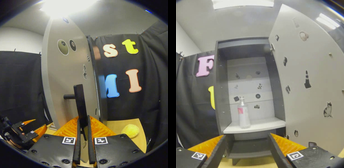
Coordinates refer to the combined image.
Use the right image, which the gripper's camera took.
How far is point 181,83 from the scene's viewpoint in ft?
2.71

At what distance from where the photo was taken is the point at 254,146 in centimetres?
48.7

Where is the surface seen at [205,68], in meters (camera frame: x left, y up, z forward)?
(0.683, 0.240, 0.977)

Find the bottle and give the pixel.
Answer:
[243, 113]

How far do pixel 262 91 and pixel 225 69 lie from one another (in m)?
0.38

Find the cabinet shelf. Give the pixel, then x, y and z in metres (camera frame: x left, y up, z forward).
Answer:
(261, 126), at (-0.017, -0.274, 0.454)

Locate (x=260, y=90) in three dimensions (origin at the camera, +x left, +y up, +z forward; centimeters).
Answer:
(-0.3, -6.0, 77.1)

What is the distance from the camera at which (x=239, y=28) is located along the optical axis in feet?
6.20

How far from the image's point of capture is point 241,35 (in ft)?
7.00

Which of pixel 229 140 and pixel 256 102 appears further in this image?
pixel 256 102

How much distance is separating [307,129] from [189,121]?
3.702 ft

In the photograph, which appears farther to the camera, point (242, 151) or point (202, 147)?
point (242, 151)

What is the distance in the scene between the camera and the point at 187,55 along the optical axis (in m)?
1.54

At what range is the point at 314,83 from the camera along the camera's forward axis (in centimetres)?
24.2

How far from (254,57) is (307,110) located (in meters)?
0.74

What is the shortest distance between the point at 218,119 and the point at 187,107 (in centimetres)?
73.6

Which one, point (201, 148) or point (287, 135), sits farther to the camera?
point (287, 135)

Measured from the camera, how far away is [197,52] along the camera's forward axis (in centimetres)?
212.3

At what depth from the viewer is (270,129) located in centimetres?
42.1
